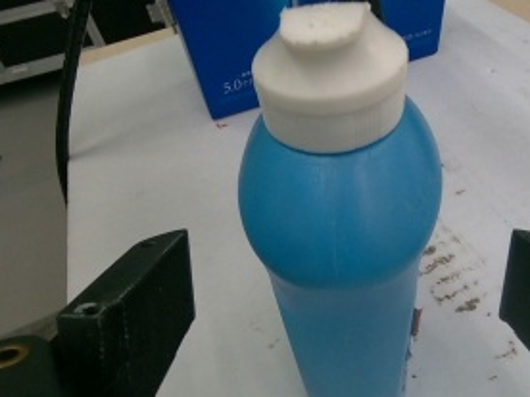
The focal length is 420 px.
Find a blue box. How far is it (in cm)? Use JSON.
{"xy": [229, 48], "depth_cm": 35.9}
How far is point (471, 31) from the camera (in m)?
0.458
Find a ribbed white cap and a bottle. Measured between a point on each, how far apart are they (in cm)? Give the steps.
Ribbed white cap: pixel (331, 77), depth ≈ 7.7 cm
Bottle: pixel (344, 279), depth ≈ 9.3 cm
Difference in the image plane ≈ 3.9 cm
Depth difference = 9.3 - 7.7 = 1.6 cm
Distance = √(difference in the image plane² + depth difference²) = √(3.9² + 1.6²) = 4.2 cm
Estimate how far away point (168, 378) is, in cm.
24.3
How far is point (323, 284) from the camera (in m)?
0.095
